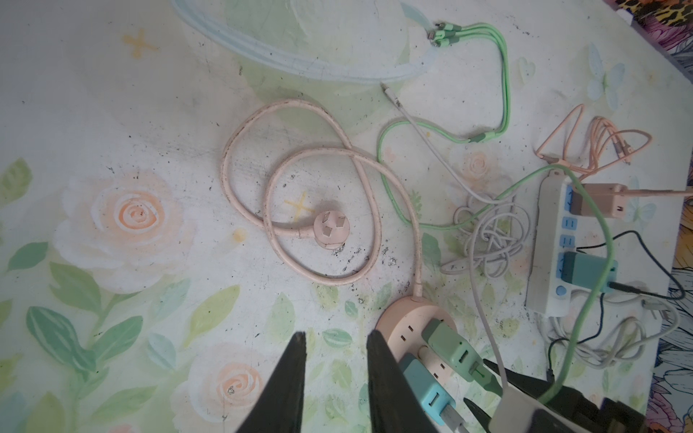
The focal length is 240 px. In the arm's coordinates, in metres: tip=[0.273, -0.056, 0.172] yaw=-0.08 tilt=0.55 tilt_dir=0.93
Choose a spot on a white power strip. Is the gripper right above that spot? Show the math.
White power strip: at (557, 223)
Going straight down, the gripper lands at: (286, 261)
Error right in the image ≈ 0.371 m
Error up in the image ≈ 0.029 m
Image right, in the arm's axes = (cos(yaw), sin(yaw)) = (cos(-0.08), sin(-0.08)) = (0.997, -0.080)
Image up, in the arm's axes = (-sin(yaw), cos(yaw)) = (0.080, 0.997)
Move = error right · image right + error up · image up = 0.371 · (0.997, -0.080) + 0.029 · (0.080, 0.997) = (0.372, -0.001) m
Target = tip + move = (0.273, -0.056) + (0.372, -0.001) = (0.645, -0.057) m
Length of the move = √(0.372² + (-0.001)²) = 0.372 m
Lined up (within 0.02 m)? 0.372 ≥ 0.02, so no
